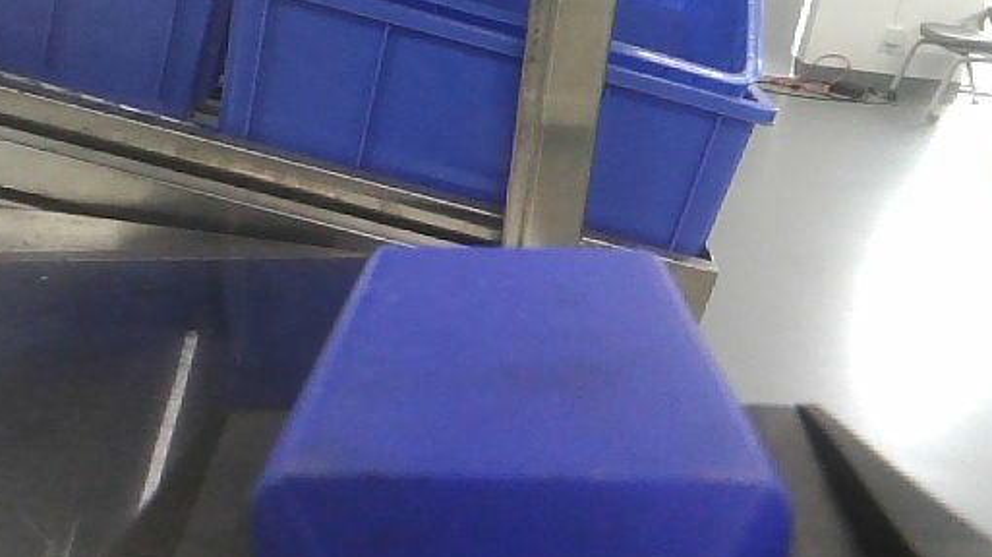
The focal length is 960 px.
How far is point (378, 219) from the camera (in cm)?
82.4
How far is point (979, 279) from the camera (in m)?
2.792
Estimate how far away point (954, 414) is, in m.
2.057
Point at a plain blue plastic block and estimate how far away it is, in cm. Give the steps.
Pixel: (523, 505)
Edge pixels: (263, 477), (776, 477)
Size in the image = 776 − 263 = 513 px
Actual size ≈ 3.8 cm
Depth = focal length × actual size / size in the image = 960 × 3.8 / 513 = 7.1 cm
